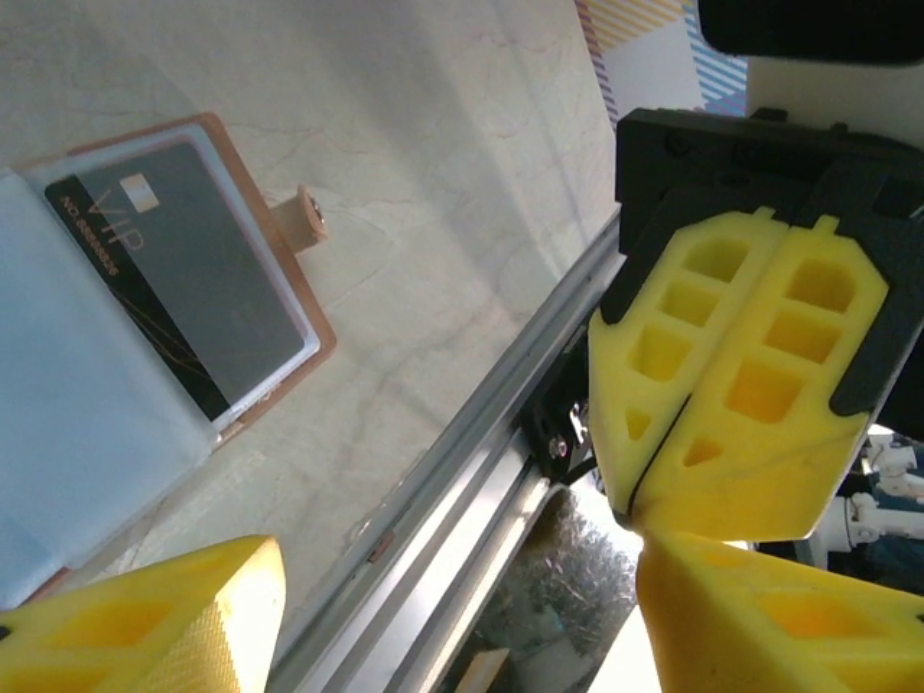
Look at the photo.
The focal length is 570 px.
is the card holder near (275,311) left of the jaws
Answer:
yes
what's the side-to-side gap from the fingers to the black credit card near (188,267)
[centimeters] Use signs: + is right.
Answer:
-9.0
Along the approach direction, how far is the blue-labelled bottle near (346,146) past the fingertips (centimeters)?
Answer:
no blue-labelled bottle in this image
